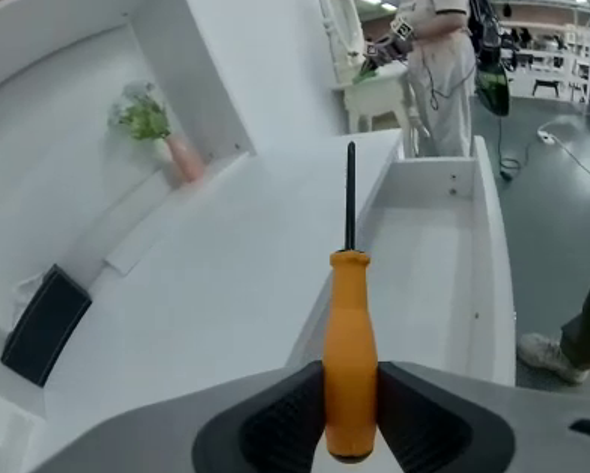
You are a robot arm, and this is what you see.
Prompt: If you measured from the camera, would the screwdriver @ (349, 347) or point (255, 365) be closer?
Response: The screwdriver @ (349, 347), it seems.

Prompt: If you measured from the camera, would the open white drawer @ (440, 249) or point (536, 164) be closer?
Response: The open white drawer @ (440, 249), it seems.

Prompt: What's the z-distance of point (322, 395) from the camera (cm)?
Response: About 9.5 cm.

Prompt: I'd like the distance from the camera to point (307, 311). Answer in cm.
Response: Around 16.8 cm.

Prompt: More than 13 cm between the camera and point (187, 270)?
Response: Yes

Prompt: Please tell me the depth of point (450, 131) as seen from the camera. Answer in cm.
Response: Roughly 111.2 cm.

